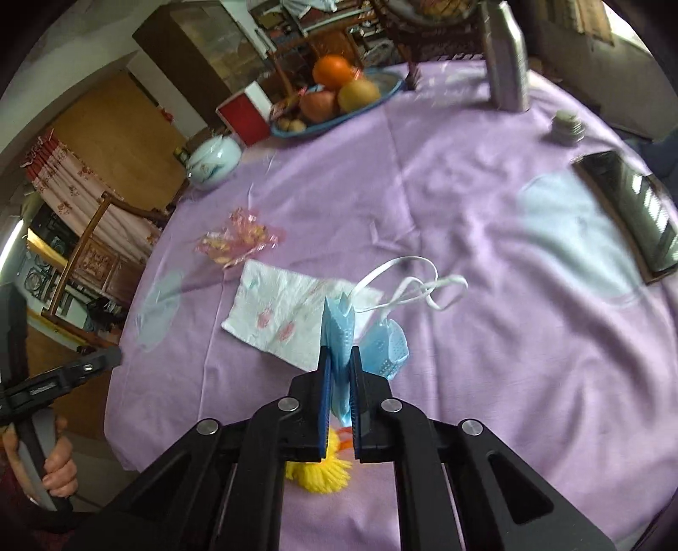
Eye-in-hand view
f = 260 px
Operator: what is distance of the spot at column 294, row 217 to the camera
[centimeters] Return JSON.
Robot: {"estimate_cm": 32}
Operator: Determine whether the spot at column 374, row 197 is positioned farther from the camera than the spot at column 507, row 409. Return JSON.
Robot: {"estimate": true}
Operator: Identify whichever of the spot at column 304, row 424 and the spot at column 500, row 388 lies farther from the camera. Return JSON.
Robot: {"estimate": "spot at column 500, row 388"}
Operator: Relative to the camera, is the spot at column 345, row 327 farther off than the spot at column 460, row 280? Return JSON.
Robot: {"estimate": false}
